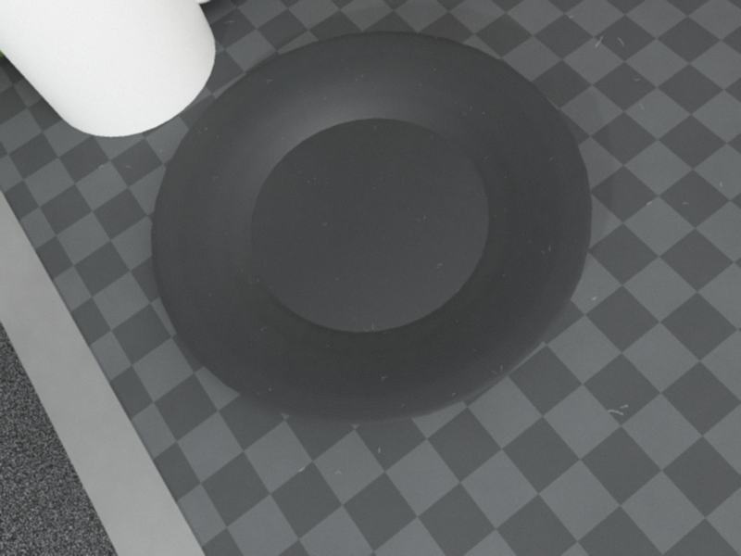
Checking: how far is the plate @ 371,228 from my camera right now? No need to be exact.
Looks like 28 centimetres.
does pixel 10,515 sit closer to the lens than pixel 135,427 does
No
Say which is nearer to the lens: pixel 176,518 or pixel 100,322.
Looks like pixel 100,322.
